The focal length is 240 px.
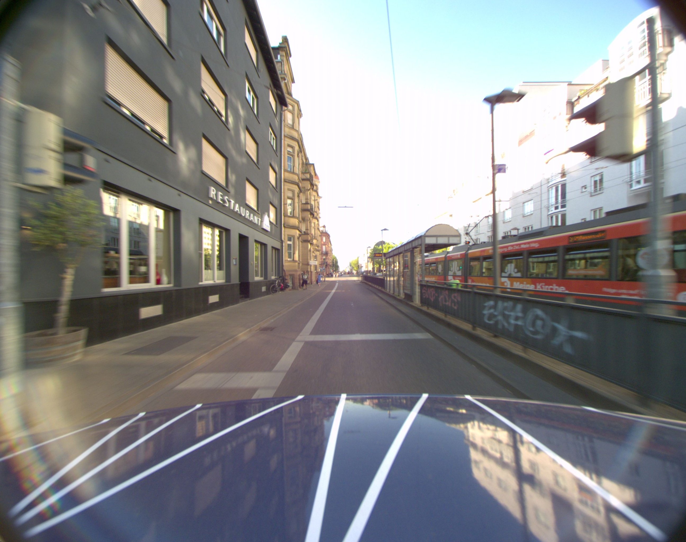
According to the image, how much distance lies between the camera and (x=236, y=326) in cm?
730

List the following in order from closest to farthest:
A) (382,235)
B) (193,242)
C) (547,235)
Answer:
(193,242)
(547,235)
(382,235)

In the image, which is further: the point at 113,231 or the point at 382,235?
the point at 382,235

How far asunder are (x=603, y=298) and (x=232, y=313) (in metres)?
12.6

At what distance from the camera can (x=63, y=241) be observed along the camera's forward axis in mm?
4102

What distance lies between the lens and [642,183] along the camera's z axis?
54.4 feet

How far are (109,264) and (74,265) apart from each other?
9.46 feet

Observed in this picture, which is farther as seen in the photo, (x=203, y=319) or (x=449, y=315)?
(x=203, y=319)

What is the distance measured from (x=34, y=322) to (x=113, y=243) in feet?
7.07

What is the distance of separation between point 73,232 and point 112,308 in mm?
2003

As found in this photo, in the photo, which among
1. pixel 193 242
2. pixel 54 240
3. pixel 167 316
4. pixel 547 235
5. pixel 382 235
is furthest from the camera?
pixel 382 235

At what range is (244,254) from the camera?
12.5 m

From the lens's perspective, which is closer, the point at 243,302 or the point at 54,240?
the point at 54,240

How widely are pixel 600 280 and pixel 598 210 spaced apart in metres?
17.8

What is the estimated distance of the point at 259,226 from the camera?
14.2 m

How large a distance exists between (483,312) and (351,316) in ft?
16.8

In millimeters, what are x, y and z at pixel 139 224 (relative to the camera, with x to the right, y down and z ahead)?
(-6187, -1479, 7276)

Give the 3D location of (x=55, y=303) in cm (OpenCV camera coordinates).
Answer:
(-464, 48, 387)

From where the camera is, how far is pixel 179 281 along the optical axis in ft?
23.9

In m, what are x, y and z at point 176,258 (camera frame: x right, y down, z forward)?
(-5.02, -0.45, 7.22)

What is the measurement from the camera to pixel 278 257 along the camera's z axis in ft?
62.5

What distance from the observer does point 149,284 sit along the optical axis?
6.44 metres

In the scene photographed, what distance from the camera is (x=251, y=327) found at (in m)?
7.32
